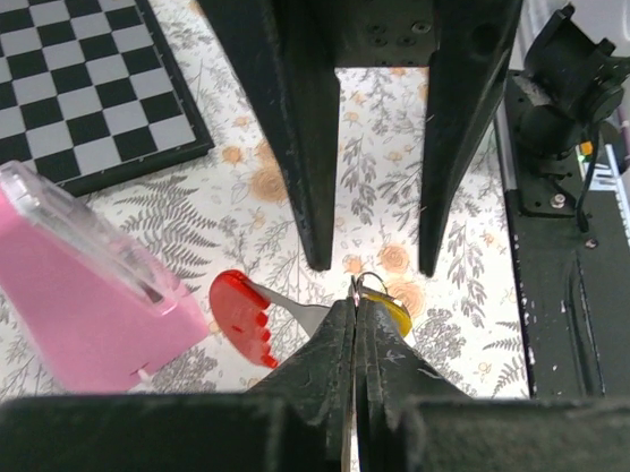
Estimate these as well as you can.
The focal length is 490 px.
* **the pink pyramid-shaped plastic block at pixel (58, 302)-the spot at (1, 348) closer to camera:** pink pyramid-shaped plastic block at pixel (58, 302)
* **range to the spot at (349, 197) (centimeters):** 48.7
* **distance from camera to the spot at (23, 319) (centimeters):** 29.2
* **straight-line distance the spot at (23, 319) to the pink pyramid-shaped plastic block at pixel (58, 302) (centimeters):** 2.0
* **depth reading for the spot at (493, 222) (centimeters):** 47.2
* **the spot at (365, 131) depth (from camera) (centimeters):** 52.8
